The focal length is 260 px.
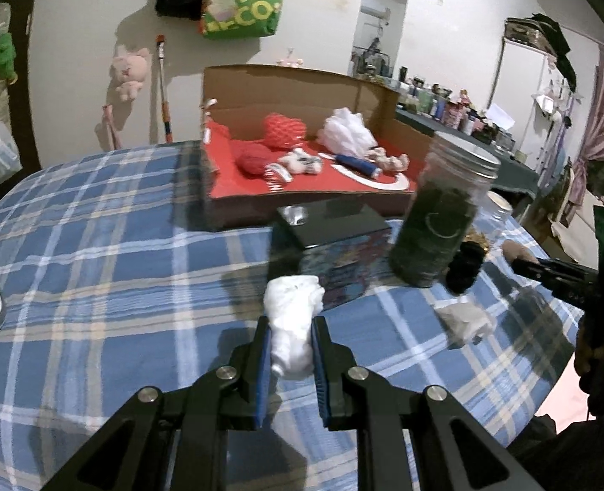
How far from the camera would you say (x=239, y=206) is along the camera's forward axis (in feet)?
0.711

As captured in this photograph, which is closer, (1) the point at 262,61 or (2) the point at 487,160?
(2) the point at 487,160

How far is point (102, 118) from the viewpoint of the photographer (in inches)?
35.21

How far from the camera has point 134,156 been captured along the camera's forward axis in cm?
34.5

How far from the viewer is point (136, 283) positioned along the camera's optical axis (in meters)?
0.167

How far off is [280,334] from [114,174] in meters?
0.348

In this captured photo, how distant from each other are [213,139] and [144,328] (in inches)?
10.97

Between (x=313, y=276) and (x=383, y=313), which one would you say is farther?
(x=383, y=313)

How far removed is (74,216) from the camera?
0.211m

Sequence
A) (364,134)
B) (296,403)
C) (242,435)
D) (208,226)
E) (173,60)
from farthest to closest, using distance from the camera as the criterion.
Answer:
(173,60)
(364,134)
(208,226)
(296,403)
(242,435)

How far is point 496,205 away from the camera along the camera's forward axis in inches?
8.79

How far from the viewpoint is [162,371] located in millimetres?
123

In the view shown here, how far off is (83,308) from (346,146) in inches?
16.10

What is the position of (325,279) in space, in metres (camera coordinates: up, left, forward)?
(-0.020, -0.014, 0.156)

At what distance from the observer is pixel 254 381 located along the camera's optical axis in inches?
2.92

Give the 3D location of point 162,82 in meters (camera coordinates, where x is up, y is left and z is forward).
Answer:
(0.765, 0.625, 0.898)

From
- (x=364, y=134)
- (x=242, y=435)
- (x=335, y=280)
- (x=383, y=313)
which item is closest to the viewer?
(x=242, y=435)

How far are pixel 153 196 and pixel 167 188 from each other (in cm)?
2.2

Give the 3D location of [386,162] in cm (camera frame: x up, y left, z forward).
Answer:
(13.7, -13.8, 39.5)

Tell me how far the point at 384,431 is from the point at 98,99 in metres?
1.482

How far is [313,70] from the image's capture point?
37.7 centimetres

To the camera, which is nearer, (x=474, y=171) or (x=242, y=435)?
(x=242, y=435)

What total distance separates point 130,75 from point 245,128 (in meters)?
0.909
